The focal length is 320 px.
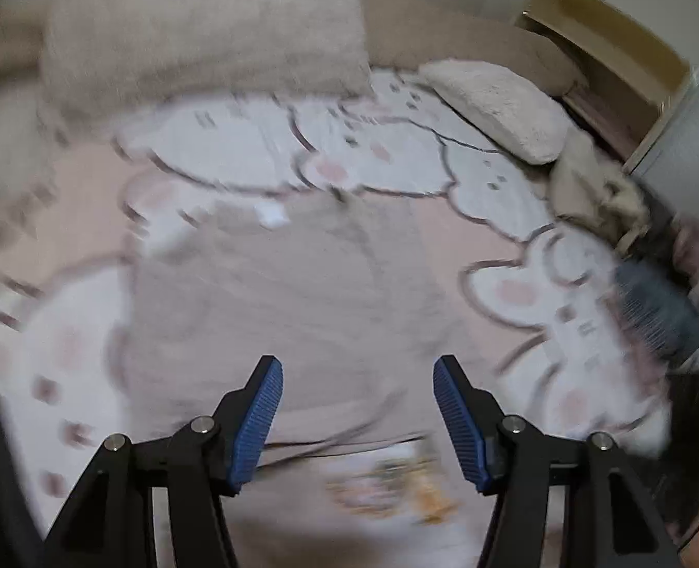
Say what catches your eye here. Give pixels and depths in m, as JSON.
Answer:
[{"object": "pale pink-beige shirt", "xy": [276, 300], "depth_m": 0.295}, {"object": "smaller white pillow", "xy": [504, 108], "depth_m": 0.537}]

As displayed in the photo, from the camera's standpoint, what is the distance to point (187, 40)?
0.370 m

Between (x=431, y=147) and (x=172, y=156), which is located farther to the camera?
(x=431, y=147)

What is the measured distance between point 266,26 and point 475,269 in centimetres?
55.5

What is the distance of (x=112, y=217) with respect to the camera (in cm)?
29.3

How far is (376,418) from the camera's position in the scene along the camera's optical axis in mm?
256

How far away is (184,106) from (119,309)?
383 mm

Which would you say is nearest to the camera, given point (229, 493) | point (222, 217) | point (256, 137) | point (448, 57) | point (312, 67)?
point (229, 493)

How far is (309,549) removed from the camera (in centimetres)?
18.1

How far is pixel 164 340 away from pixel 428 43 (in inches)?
36.46

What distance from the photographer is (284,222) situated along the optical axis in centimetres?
34.7

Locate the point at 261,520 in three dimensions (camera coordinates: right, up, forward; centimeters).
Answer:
(-6.9, -18.1, 18.7)

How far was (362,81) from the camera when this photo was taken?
0.559m

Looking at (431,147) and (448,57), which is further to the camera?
(448,57)

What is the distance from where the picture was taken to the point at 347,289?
32.1 centimetres

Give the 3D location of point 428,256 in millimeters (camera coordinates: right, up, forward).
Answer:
(95, 33, 374)

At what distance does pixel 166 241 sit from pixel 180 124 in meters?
0.244

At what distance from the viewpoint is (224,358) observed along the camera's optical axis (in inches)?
9.98
